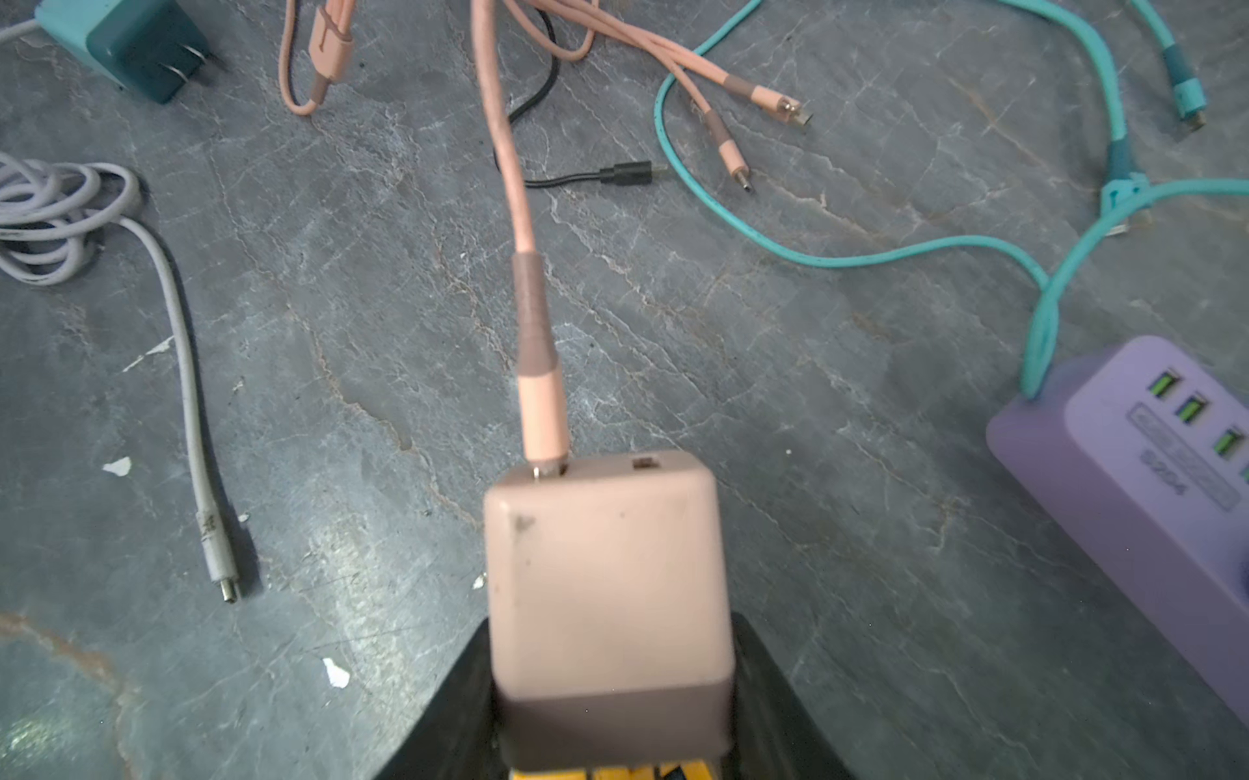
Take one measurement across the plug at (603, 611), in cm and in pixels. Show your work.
Actual size ≈ 3.9 cm
Edge pixels: (489, 621), (727, 601)
Apparent size = √((727 − 489)² + (621 − 601)²) = 239 px
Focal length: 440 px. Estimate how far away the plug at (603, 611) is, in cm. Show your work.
Depth = focal length × actual size ÷ apparent size = 440 × 3.9 ÷ 239 = 7.2 cm
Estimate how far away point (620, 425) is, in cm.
16.9
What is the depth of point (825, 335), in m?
0.176
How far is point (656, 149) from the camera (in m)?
0.202
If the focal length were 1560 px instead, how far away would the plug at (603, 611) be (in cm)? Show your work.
Depth = focal length × actual size ÷ apparent size = 1560 × 3.9 ÷ 239 = 25.5 cm
